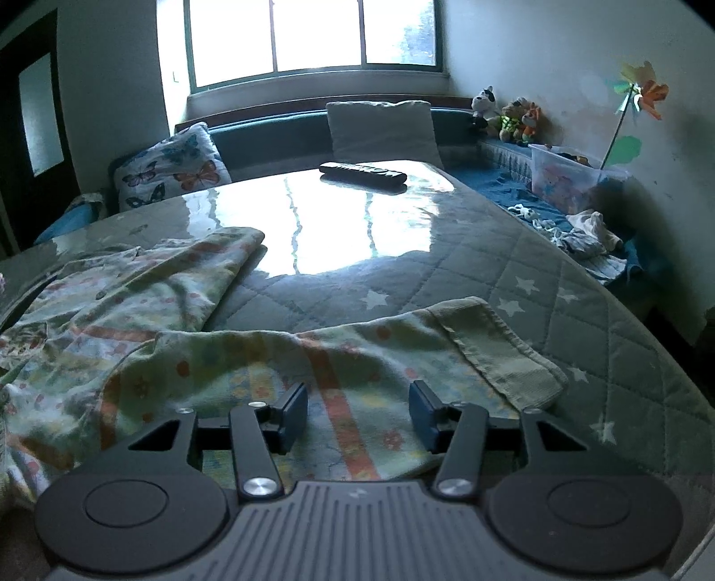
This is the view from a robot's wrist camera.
**So how far away from us is the surface at [238, 351] in this picture?**
19.5 centimeters.

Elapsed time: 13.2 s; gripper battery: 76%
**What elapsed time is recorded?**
13.2 s

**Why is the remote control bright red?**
The remote control is not bright red; it is black.

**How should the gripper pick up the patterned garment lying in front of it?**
Pinch a raised fold or the edge of the sleeve gently and lift it slowly.

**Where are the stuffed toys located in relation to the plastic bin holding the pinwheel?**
Next to the bin, to its left.

